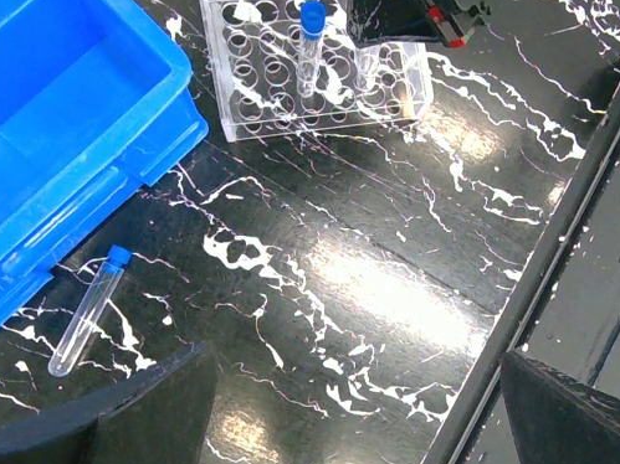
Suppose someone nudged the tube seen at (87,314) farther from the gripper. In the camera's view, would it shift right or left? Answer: left
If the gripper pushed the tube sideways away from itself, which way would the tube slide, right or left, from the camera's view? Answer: left
